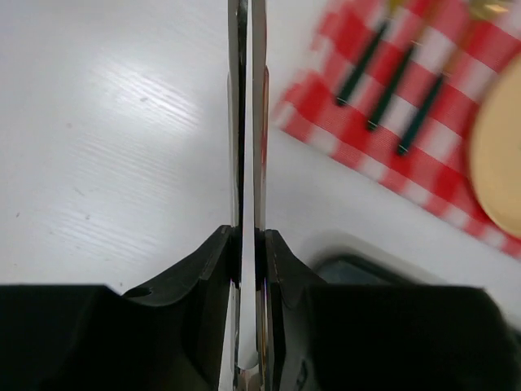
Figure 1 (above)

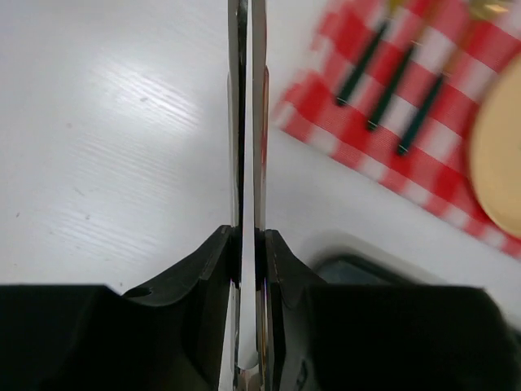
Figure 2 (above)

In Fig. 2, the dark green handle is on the right.
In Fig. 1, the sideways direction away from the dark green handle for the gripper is left.
